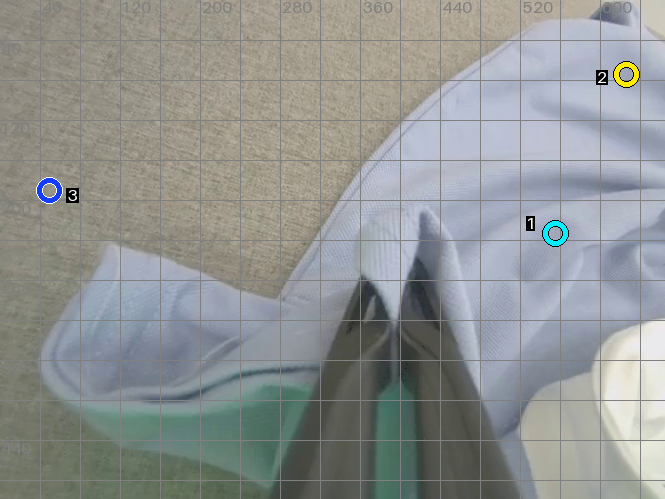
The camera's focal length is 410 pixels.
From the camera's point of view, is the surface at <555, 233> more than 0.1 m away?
Yes
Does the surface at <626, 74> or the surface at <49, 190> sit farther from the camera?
The surface at <626, 74> is further away.
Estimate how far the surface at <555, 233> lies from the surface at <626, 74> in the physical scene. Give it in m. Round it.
Estimated: 0.13 m.
